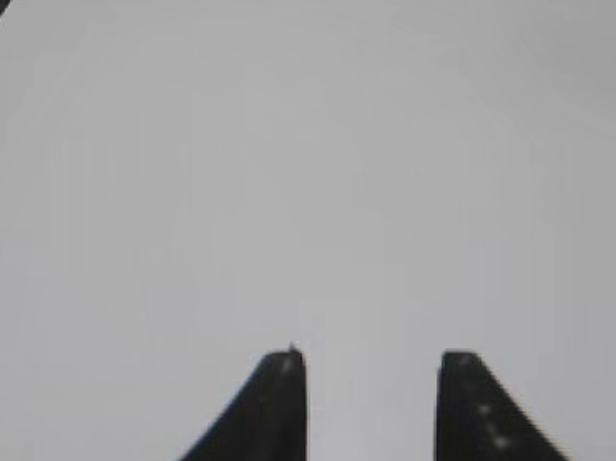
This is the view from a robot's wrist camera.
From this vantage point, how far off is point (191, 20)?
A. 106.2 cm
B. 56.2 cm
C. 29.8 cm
B.
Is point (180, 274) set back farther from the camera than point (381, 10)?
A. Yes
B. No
B.
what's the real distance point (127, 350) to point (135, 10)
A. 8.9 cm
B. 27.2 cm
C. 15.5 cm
B.
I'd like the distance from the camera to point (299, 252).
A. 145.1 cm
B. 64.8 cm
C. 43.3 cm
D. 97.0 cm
C.
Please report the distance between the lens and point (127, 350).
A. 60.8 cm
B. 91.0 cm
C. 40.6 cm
C.
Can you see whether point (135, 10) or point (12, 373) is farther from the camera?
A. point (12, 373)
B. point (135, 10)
B.
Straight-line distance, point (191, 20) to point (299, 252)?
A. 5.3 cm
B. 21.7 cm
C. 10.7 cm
B.
